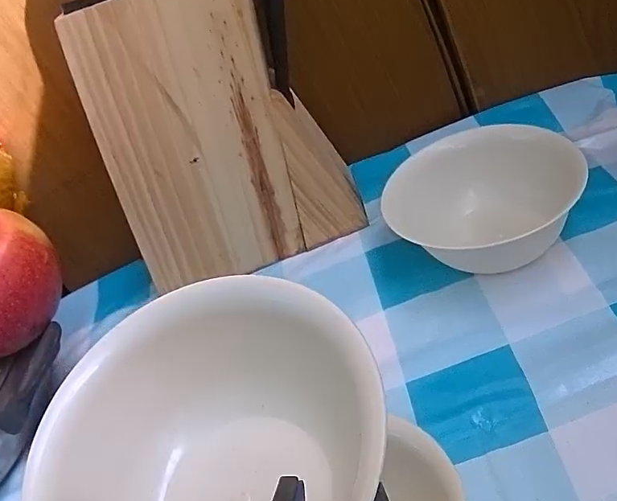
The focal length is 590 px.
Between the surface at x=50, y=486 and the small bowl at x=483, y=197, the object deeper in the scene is the small bowl at x=483, y=197.
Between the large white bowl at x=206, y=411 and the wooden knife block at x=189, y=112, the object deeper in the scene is the wooden knife block.
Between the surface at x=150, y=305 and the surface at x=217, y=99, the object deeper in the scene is the surface at x=217, y=99.
